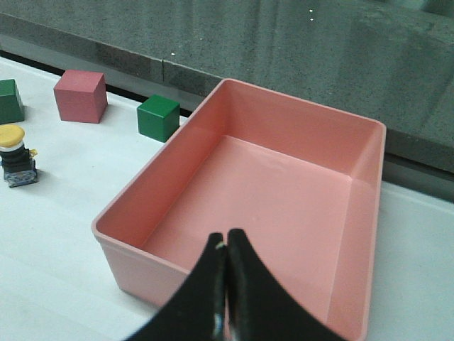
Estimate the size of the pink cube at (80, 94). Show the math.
Real size ≈ 8.3 cm
Edge pixels: (80, 70), (80, 121)
Size in pixels = 121 - 70 = 51 px
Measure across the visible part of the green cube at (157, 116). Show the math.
Real size ≈ 6.7 cm
Edge pixels: (150, 137), (165, 98)
Size in pixels = √((165 - 150)² + (137 - 98)²) = 42 px
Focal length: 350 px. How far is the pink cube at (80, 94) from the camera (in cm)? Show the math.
Distance from the camera = focal length · real size / size in pixels = 350 · 8.3 / 51 = 57.0 cm
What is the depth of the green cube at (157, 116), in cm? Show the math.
Distance from the camera = focal length · real size / size in pixels = 350 · 6.7 / 42 = 55.8 cm
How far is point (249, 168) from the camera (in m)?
0.52
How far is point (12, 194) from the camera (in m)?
0.45
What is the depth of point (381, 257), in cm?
43.8
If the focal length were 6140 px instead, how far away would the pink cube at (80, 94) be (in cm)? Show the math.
Distance from the camera = focal length · real size / size in pixels = 6140 · 8.3 / 51 = 999.3 cm
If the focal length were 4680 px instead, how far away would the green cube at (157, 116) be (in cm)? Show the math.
Distance from the camera = focal length · real size / size in pixels = 4680 · 6.7 / 42 = 746.6 cm
